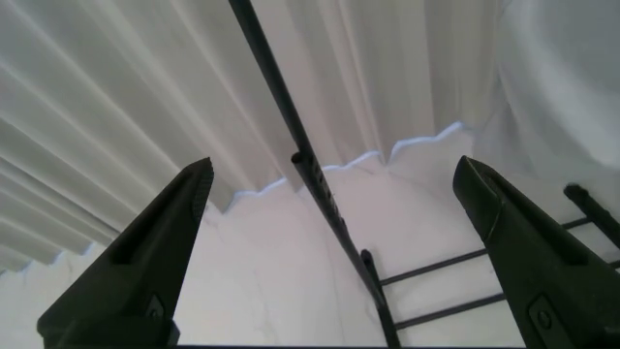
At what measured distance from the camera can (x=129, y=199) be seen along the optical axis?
4.506 feet

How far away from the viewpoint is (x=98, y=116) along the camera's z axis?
1078 mm

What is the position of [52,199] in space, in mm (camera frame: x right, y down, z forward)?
(-1066, 96, 1301)

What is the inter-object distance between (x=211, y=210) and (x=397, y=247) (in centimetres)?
88.5

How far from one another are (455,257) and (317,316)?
507 millimetres

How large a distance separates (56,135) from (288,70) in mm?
854

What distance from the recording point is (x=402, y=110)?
1266mm

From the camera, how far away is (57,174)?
4.018 feet

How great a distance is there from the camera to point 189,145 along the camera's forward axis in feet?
4.139

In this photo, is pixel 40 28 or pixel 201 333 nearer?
pixel 40 28

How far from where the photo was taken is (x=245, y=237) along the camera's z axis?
1373 mm

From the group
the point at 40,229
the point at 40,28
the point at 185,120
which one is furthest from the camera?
the point at 40,229

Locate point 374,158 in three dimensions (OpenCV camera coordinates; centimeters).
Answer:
(29.7, -7.9, 140.7)

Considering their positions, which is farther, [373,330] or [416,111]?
[416,111]

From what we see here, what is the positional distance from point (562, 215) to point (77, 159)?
5.677 feet

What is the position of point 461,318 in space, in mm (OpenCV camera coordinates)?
(458, 424, 930)

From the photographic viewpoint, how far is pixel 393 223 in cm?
119.3

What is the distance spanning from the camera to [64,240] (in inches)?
60.34

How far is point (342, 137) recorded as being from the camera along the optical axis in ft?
4.409

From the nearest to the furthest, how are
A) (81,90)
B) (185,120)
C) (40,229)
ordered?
(81,90)
(185,120)
(40,229)

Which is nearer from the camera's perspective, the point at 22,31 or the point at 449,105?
the point at 22,31

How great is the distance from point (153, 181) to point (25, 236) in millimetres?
777

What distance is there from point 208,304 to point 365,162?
880 millimetres
